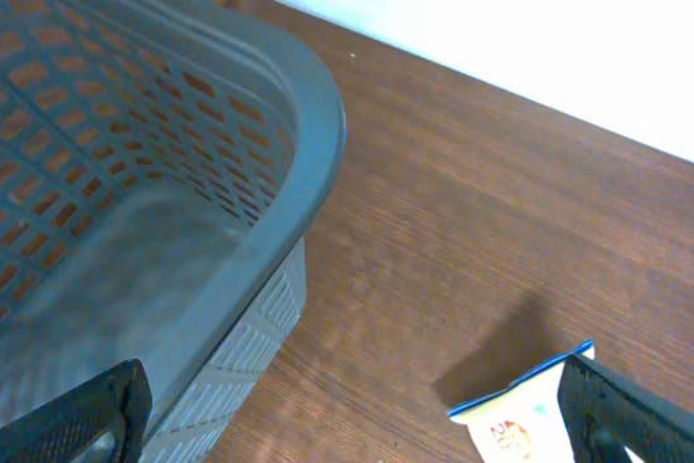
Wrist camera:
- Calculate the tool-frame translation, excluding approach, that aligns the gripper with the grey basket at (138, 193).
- The sideways and vertical offset from the gripper's axis to the grey basket at (138, 193) is 23.9 centimetres to the left and 8.8 centimetres down.
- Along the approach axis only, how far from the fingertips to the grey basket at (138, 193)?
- The grey basket at (138, 193): 35.1 centimetres.
